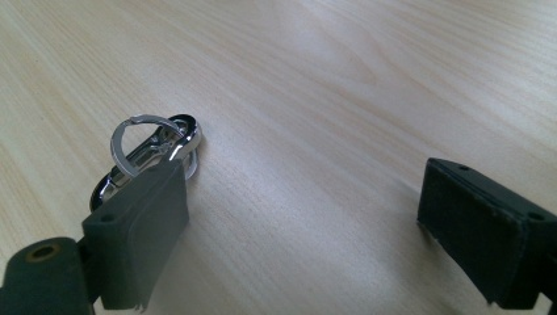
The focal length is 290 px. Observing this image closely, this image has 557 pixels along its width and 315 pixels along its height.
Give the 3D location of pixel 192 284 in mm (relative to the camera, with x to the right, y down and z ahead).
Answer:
(-28, 41, 93)

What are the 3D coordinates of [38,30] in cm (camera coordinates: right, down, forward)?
(-12.7, -6.7, 15.1)

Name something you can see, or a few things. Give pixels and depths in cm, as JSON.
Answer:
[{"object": "carabiner", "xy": [149, 147], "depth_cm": 11.2}]

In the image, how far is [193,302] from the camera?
3.55 inches

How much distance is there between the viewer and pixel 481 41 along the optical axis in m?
0.145

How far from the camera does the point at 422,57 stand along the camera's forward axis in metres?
0.139

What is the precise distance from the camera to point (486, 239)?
0.212 ft

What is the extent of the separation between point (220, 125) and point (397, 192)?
2.97 inches

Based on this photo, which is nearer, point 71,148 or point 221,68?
point 71,148

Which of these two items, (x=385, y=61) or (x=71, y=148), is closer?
(x=71, y=148)

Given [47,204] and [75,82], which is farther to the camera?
[75,82]

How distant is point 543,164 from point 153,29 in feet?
0.618

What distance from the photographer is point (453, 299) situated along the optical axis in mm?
89

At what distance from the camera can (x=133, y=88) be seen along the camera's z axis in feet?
0.430

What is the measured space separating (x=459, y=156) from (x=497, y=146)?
0.017 meters

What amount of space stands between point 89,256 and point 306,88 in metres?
0.103

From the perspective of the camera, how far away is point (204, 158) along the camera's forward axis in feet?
0.373

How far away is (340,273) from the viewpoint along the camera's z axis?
3.69 inches
